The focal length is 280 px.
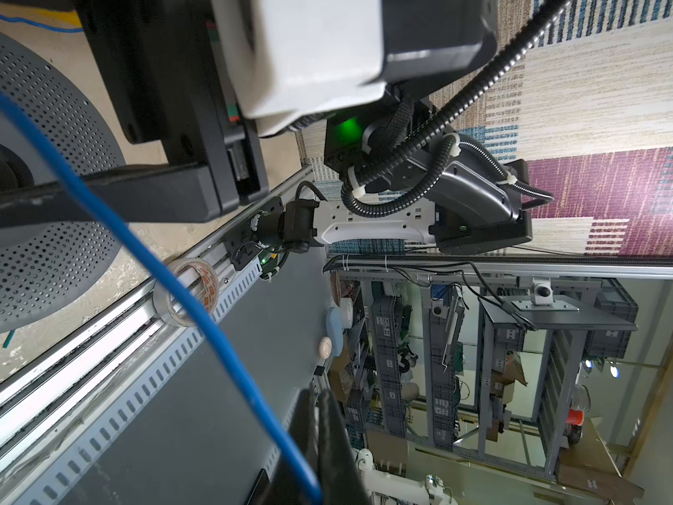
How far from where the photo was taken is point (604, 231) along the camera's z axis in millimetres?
673

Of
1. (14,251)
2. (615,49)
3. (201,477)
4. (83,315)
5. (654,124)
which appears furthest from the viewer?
(654,124)

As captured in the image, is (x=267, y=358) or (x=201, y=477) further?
(x=267, y=358)

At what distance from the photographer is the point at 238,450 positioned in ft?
1.739

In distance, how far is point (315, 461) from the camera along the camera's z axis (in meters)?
0.069

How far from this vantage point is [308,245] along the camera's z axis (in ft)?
1.623

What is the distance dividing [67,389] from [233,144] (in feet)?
1.128

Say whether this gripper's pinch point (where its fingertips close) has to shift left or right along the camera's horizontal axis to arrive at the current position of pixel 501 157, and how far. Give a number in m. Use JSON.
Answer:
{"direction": "right", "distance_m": 0.375}

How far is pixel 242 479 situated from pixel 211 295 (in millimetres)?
358

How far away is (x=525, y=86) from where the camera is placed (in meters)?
0.580

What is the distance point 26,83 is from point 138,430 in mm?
368

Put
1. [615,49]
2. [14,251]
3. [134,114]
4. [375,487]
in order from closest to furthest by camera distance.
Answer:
[134,114] → [14,251] → [615,49] → [375,487]

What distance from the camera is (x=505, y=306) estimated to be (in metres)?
0.731

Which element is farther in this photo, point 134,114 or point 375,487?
point 375,487

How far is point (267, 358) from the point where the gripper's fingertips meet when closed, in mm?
562

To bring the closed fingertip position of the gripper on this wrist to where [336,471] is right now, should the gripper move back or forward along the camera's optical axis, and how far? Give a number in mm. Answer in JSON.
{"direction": "back", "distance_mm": 30}

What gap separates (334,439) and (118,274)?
14.25 inches

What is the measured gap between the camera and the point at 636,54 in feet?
1.689

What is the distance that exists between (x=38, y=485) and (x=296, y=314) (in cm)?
50.6

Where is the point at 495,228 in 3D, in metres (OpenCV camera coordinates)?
(0.192, -0.028, 0.357)

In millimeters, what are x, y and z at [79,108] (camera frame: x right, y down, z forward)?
(-222, -117, 226)

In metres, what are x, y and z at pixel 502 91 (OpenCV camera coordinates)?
(0.338, -0.311, 0.593)

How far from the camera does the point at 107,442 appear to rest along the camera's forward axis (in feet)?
1.038

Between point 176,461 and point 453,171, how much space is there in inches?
20.12

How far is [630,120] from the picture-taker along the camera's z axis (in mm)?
562

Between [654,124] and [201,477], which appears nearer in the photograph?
[201,477]

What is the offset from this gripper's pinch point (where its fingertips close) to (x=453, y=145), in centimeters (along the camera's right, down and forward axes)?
(10.9, -13.8, 16.0)
